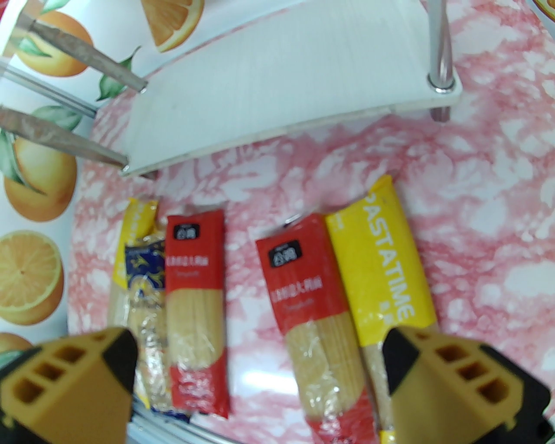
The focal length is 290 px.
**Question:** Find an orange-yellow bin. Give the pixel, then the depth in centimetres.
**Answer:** I can't answer that: there isn't an orange-yellow bin in the photo.

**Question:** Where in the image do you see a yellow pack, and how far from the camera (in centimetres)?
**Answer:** (386, 269), 24.3 centimetres

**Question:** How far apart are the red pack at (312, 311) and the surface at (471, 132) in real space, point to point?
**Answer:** around 25.8 centimetres

